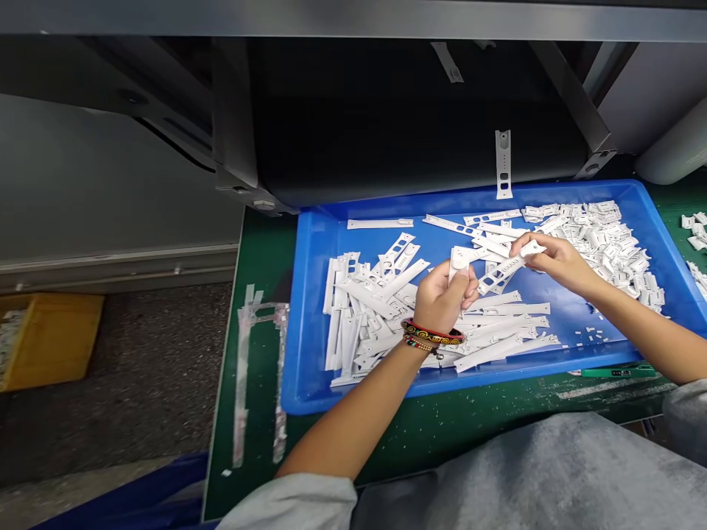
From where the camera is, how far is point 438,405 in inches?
13.02

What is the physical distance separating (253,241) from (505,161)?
1.480 ft

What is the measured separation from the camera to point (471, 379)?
25.8 cm

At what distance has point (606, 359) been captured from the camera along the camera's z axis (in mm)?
198

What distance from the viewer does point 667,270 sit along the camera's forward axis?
0.203m

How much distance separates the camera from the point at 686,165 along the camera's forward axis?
0.726 feet

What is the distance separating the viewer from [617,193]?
0.283 metres

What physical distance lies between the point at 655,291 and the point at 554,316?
17.6 centimetres

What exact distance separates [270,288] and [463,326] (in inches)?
12.63

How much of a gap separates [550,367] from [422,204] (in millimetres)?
404

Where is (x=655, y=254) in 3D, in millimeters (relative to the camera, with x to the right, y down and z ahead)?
(452, -23, 219)

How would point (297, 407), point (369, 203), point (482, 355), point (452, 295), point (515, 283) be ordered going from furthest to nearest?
point (369, 203), point (515, 283), point (297, 407), point (482, 355), point (452, 295)

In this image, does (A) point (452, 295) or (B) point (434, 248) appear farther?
(B) point (434, 248)

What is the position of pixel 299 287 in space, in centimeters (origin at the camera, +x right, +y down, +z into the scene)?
(-6.1, 3.9, 39.1)

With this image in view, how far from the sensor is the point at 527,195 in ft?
1.206

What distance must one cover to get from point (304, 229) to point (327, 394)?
289 millimetres

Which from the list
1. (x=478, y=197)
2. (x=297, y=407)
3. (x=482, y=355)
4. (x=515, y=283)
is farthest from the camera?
(x=478, y=197)

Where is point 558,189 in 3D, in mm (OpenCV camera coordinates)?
(362, -201, 353)

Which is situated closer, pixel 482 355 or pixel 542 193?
pixel 482 355

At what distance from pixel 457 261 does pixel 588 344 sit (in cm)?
29.3

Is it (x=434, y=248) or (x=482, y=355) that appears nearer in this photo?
(x=482, y=355)

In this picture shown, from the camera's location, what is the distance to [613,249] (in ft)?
0.860

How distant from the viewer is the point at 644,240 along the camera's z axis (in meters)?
0.239
